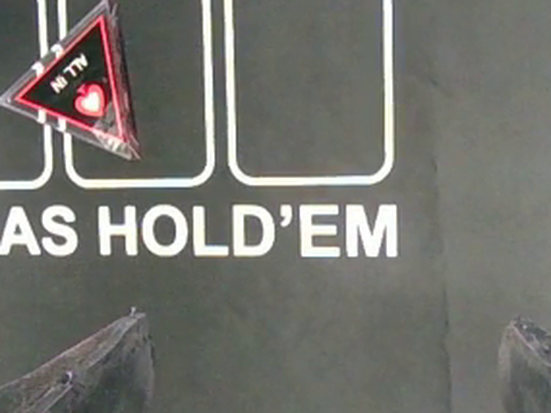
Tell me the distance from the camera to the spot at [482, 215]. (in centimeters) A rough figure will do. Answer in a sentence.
The spot at [482, 215] sits about 31 cm away.
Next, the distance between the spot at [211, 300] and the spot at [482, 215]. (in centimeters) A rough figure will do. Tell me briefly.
12 cm
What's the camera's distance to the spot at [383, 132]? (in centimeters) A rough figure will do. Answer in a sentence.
That's 32 cm.
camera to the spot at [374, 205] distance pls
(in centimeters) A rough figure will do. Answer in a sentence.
That's 32 cm.
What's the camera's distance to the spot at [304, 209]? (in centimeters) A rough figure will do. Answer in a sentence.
It's 33 cm away.
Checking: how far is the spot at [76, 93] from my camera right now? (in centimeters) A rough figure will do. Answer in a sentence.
The depth is 35 cm.
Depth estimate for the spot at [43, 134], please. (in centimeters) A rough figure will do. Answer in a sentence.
It's about 36 cm away.
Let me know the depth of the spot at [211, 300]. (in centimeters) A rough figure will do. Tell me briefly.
Depth: 34 cm.
